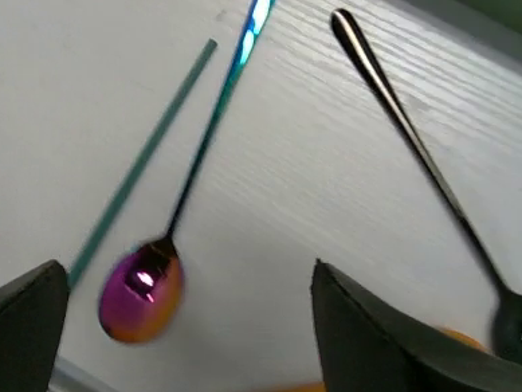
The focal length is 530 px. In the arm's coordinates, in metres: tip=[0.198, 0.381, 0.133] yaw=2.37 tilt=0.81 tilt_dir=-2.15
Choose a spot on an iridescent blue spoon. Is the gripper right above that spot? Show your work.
Iridescent blue spoon: at (144, 290)
Where the gripper would land: (246, 228)
Offset right in the image ~ -0.046 m
Offset up in the image ~ -0.028 m
Image right, in the arm's axes = (cos(yaw), sin(yaw)) = (cos(2.37), sin(2.37)) = (-0.717, 0.697)
Image up, in the arm's axes = (-sin(yaw), cos(yaw)) = (-0.697, -0.717)
Move = offset right * image right + offset up * image up = -0.046 * (-0.717, 0.697) + (-0.028) * (-0.697, -0.717) = (0.052, -0.012) m
Target = tip + move = (0.198, 0.381) + (0.052, -0.012) = (0.250, 0.369) m
Distance to move = sqrt(0.052**2 + (-0.012)**2) = 0.053 m
Lined up (within 0.02 m)? 0.053 >= 0.02, so no
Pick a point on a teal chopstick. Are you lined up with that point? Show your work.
Teal chopstick: at (90, 249)
Where the gripper would land: (246, 228)
Offset right in the image ~ -0.084 m
Offset up in the image ~ -0.013 m
Image right, in the arm's axes = (cos(yaw), sin(yaw)) = (cos(2.37), sin(2.37)) = (-0.717, 0.697)
Image up, in the arm's axes = (-sin(yaw), cos(yaw)) = (-0.697, -0.717)
Move = offset right * image right + offset up * image up = -0.084 * (-0.717, 0.697) + (-0.013) * (-0.697, -0.717) = (0.069, -0.049) m
Target = tip + move = (0.198, 0.381) + (0.069, -0.049) = (0.267, 0.332) m
Distance to move = sqrt(0.069**2 + (-0.049)**2) = 0.085 m
Lined up (within 0.02 m)? 0.085 >= 0.02, so no
